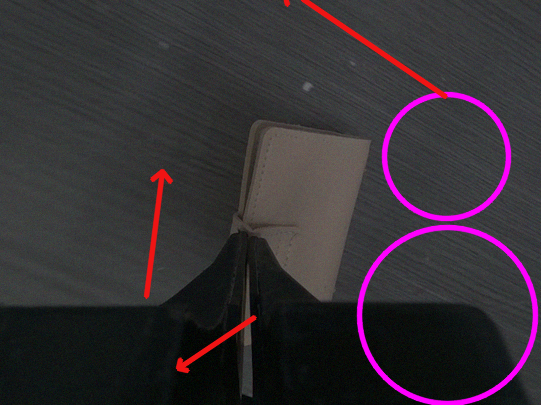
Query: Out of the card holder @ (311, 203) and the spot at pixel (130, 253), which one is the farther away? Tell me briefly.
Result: The spot at pixel (130, 253) is the farther one.
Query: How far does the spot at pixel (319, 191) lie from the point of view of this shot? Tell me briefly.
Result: It's about 0.166 m away.
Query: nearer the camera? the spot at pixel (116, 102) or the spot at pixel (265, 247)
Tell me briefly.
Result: The spot at pixel (265, 247), it seems.
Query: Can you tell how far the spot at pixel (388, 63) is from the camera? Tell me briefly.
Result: 0.210 m, roughly.
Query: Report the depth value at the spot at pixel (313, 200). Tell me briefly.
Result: That's 0.165 m.
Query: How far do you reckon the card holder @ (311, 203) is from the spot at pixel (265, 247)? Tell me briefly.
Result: Approximately 0.045 m.
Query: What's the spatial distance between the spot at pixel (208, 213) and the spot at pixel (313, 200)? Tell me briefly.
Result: Around 0.071 m, point to point.
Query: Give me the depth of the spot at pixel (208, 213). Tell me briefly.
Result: Roughly 0.210 m.
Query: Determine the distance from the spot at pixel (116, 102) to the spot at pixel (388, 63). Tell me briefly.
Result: Roughly 0.152 m in a straight line.
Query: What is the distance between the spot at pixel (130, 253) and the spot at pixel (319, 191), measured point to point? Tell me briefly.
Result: ~0.116 m
